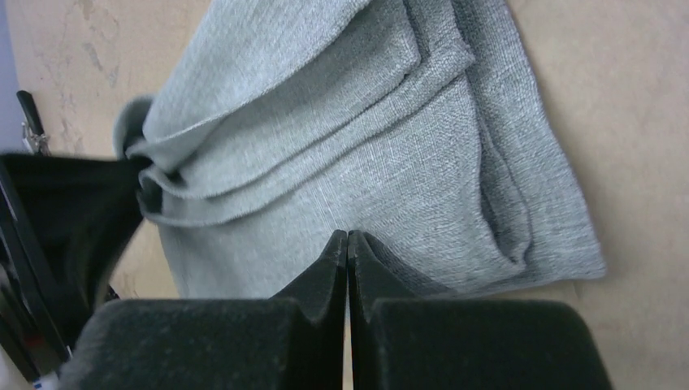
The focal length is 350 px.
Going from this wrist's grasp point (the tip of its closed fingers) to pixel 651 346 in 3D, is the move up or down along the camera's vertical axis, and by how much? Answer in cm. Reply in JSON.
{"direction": "down", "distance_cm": 2.6}

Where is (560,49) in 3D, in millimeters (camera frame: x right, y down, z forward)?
(58, -42, 97)

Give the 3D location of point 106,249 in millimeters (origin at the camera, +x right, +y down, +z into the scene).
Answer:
(-138, 27, 197)

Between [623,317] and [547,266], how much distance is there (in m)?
0.024

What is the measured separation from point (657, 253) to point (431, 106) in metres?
0.075

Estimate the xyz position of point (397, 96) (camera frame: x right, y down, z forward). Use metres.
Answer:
(0.016, -0.036, 0.121)

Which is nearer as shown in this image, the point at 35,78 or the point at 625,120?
the point at 625,120

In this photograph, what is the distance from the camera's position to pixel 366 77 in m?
0.126

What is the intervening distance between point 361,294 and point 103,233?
17.7cm

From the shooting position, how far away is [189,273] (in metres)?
0.244

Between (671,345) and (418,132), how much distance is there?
93mm

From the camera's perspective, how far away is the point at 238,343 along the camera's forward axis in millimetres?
32

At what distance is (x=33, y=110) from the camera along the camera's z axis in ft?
1.469

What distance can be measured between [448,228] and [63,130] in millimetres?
465

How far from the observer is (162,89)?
18.8 centimetres

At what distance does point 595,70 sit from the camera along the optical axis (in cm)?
9.3

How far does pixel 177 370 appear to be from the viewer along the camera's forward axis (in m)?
0.030

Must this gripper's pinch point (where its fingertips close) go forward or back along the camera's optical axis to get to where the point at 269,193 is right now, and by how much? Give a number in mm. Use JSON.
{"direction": "forward", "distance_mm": 22}

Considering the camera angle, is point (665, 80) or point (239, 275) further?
point (239, 275)

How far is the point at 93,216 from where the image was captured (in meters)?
0.180

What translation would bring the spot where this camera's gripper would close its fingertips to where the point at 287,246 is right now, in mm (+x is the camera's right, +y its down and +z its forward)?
(-31, 8, 29)

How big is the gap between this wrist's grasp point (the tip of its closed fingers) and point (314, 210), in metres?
0.021

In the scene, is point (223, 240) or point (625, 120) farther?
point (223, 240)

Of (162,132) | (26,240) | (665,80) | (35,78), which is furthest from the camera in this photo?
(35,78)

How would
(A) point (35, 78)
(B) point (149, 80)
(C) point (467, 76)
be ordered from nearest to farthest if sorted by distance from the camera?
(C) point (467, 76), (B) point (149, 80), (A) point (35, 78)

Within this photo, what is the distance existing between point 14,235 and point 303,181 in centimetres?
12.5

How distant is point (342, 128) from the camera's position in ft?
0.454
